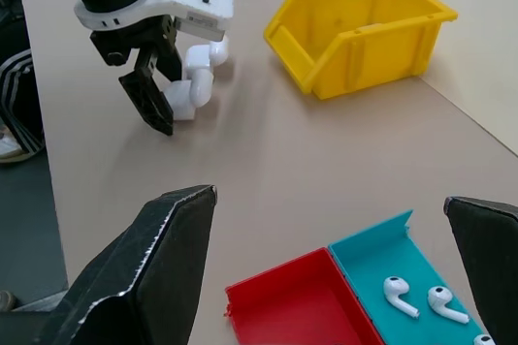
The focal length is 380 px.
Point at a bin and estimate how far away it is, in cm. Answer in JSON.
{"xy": [350, 35], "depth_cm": 34.9}
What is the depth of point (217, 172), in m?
0.333
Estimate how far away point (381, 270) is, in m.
0.270
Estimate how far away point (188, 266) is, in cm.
7.7
